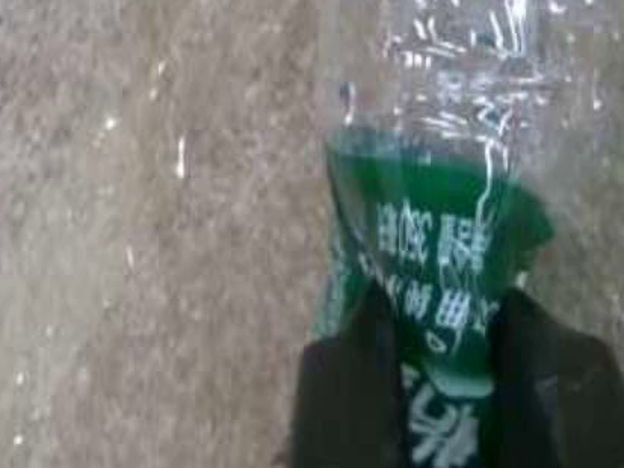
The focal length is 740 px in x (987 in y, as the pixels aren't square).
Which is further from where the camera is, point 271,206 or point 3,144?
point 3,144

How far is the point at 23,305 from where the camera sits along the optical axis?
0.266 m

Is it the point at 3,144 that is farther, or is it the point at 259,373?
the point at 3,144

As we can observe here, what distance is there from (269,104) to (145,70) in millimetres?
49

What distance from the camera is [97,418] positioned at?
0.243m

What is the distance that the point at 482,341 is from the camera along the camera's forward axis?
11.8 cm

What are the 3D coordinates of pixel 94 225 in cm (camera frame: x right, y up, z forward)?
(-7.0, 0.1, 24.7)

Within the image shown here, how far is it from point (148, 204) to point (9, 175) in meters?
0.068

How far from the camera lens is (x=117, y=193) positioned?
242mm

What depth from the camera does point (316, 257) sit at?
0.646 ft

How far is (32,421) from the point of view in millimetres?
261

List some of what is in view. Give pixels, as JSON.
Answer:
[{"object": "bottle", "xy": [437, 230]}]

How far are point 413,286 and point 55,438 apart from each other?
0.575 feet

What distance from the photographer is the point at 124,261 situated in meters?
0.239

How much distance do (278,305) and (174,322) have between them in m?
0.039

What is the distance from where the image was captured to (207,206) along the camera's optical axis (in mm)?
221

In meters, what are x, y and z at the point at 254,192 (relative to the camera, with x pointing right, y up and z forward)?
(-0.016, 0.008, 0.211)
